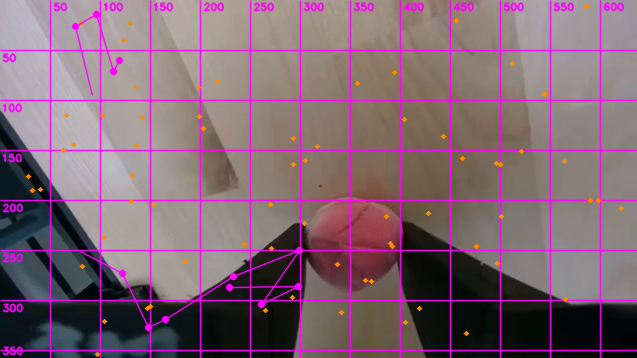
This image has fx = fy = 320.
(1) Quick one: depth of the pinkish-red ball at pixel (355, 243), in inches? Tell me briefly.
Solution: Estimated at 3.5 in.
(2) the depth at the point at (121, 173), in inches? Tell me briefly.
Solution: Maybe 5.1 in.
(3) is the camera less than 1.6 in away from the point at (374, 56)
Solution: no
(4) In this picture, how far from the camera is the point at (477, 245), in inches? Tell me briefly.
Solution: Maybe 4.2 in.
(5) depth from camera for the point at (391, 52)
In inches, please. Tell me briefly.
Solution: Somewhere near 3.5 in.
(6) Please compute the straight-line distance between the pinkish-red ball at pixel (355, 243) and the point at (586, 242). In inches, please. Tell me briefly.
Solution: Approximately 2.8 in.
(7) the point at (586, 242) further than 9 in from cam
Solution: no
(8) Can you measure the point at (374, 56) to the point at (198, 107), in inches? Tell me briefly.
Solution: Best guess: 2.4 in.
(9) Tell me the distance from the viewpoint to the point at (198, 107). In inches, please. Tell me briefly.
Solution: Depth: 4.3 in.
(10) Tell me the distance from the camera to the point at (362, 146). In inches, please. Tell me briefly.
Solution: Depth: 4.0 in.
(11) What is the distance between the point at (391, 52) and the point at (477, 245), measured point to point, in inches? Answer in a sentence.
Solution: The distance is about 2.7 in.
